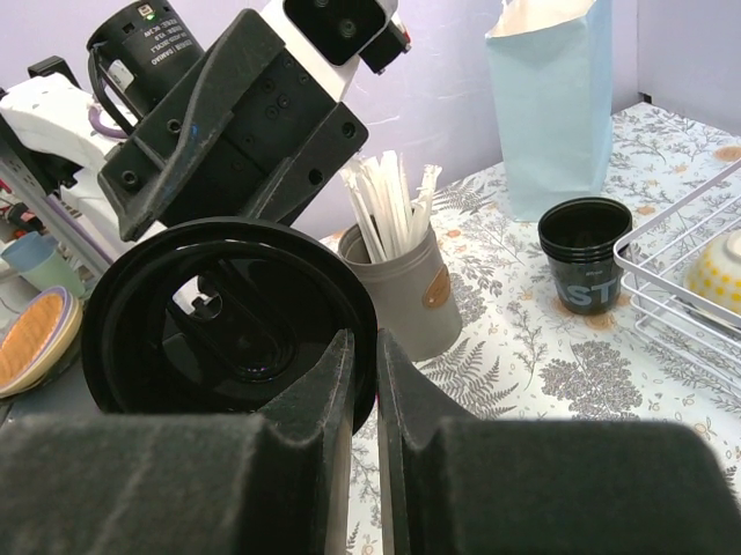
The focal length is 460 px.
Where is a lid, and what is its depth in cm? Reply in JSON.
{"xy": [220, 309], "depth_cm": 14.7}
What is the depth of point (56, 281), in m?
0.96
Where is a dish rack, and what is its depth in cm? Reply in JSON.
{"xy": [696, 330], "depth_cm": 45.6}
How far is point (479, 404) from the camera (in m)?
0.48
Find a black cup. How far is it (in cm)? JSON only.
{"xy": [580, 230], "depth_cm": 50.6}
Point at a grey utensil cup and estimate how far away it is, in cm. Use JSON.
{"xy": [408, 288], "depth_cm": 48.1}
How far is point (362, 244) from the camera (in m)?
0.55
